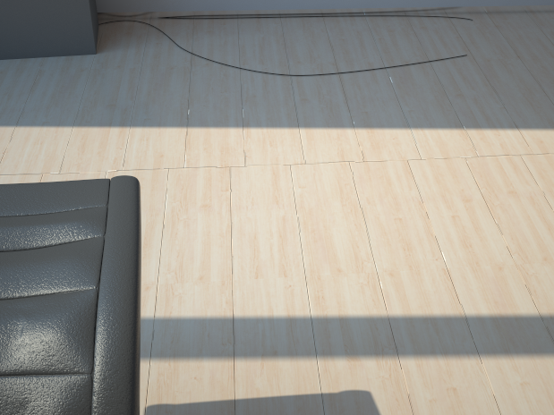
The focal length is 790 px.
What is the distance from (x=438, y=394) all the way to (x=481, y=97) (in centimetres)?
190

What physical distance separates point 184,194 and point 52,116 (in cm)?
90

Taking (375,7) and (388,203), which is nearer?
(388,203)

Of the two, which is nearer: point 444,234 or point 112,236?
point 112,236

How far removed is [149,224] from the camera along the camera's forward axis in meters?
3.00

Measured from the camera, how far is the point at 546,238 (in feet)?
9.53

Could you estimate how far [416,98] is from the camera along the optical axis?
3789mm

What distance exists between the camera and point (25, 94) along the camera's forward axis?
3.83 m

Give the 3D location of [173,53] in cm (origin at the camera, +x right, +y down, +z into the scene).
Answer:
(-55, -82, 421)

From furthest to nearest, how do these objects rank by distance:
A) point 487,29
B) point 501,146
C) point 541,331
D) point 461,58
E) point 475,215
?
point 487,29 > point 461,58 > point 501,146 > point 475,215 > point 541,331

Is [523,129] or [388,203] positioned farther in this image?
[523,129]

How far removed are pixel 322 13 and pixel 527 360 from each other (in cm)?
278

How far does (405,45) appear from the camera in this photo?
14.1ft

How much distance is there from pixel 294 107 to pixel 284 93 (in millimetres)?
150

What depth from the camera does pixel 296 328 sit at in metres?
2.55

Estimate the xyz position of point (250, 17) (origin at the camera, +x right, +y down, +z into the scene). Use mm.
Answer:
(-157, -1109, 4592)

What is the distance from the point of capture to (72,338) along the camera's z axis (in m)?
1.56

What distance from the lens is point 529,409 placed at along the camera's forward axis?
2273 millimetres

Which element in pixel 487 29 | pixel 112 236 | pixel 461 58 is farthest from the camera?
pixel 487 29

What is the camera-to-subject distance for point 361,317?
8.48 ft

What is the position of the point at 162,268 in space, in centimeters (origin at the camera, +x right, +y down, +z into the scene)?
(-39, 21, 279)

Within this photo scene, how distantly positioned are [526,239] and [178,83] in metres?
1.89

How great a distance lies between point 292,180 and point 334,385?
1.08 meters
